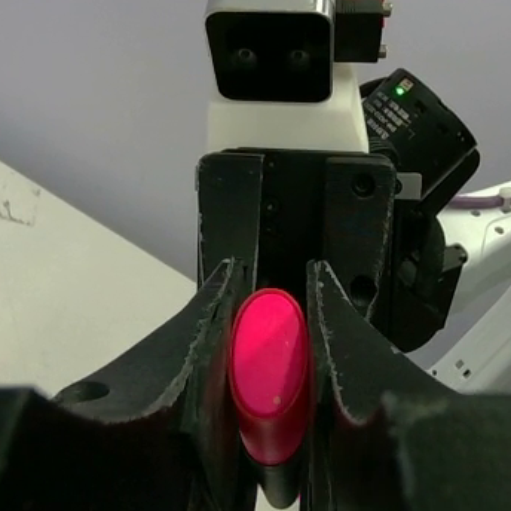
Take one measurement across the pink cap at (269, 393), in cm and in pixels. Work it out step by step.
Actual span ≈ 3.3 cm
Endpoints: (269, 288), (269, 465)
Span in the image = 465 − 288 = 177 px
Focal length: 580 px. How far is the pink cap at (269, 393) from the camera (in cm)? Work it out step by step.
Depth = focal length × actual span ÷ span in the image = 580 × 3.3 ÷ 177 = 10.8 cm
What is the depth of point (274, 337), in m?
0.111
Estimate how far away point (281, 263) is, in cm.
19.9
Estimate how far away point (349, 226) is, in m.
0.183
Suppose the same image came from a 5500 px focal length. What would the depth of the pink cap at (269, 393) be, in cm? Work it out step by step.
Depth = focal length × actual span ÷ span in the image = 5500 × 3.3 ÷ 177 = 102.5 cm
